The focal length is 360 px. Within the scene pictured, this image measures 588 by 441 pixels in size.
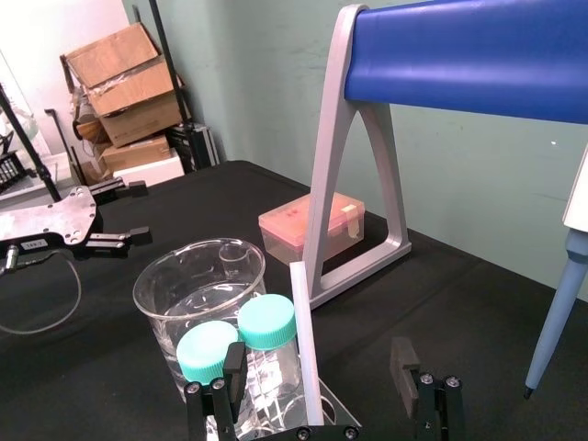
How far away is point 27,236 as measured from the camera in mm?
355

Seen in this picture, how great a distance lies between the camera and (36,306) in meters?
0.458

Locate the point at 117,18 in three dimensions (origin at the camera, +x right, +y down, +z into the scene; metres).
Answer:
(-1.146, -1.320, 2.274)

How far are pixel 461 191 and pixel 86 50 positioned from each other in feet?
5.429

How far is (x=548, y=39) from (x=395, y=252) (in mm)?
278

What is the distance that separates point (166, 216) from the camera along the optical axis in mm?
644

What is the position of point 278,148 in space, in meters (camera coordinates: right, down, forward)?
(-0.067, -0.280, 1.299)

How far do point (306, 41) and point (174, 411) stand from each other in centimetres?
92.0

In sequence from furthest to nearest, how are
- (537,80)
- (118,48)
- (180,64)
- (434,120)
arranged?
(180,64), (118,48), (434,120), (537,80)

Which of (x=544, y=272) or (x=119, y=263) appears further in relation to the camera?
(x=544, y=272)

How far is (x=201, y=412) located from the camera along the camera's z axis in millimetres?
143

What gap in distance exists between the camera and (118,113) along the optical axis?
5.505ft

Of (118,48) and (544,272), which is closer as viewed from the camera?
(544,272)

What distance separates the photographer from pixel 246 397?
0.687ft

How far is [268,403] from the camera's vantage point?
0.712ft

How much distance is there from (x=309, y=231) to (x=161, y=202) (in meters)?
0.444

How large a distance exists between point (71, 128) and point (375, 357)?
2.657 metres

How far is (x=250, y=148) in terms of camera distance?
1505mm

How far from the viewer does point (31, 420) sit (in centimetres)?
31.2

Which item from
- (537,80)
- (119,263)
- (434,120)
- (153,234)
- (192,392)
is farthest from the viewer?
(434,120)

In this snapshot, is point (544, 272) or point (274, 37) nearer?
point (544, 272)

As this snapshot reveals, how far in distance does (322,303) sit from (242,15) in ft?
3.622

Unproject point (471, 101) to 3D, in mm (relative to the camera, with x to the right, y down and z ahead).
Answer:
(110, -79, 227)
